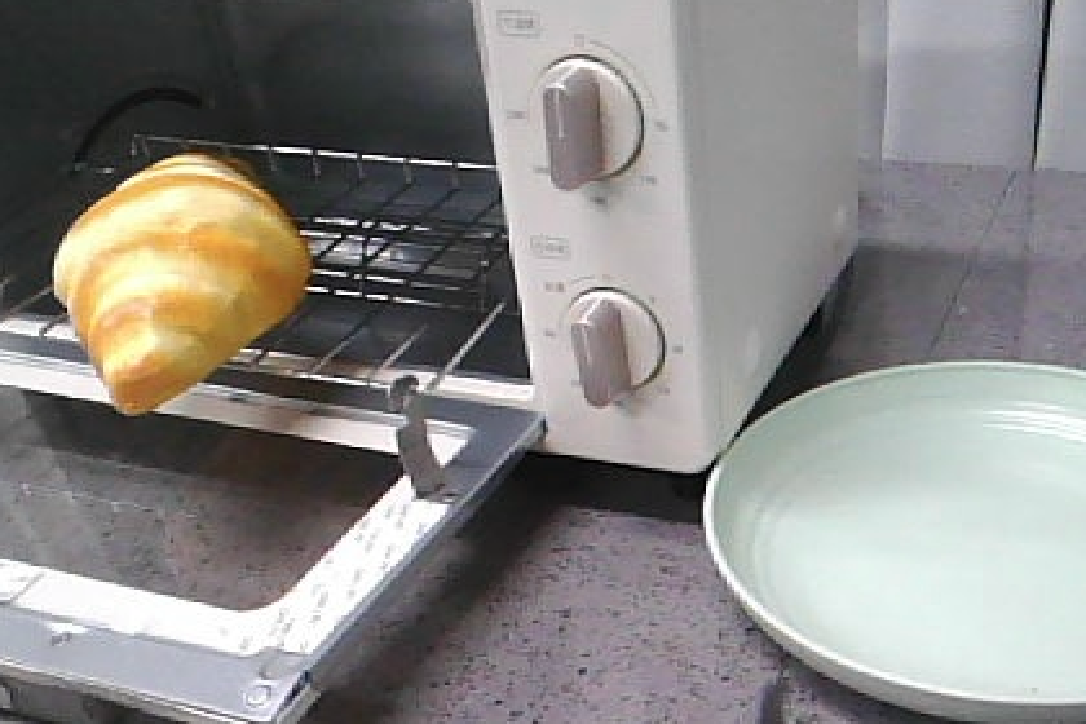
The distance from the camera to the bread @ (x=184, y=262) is 16.4 inches.
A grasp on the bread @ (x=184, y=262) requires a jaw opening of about 3.0 inches.
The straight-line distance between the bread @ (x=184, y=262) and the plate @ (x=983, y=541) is 11.1 inches.
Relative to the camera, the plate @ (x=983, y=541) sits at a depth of 17.5 inches.
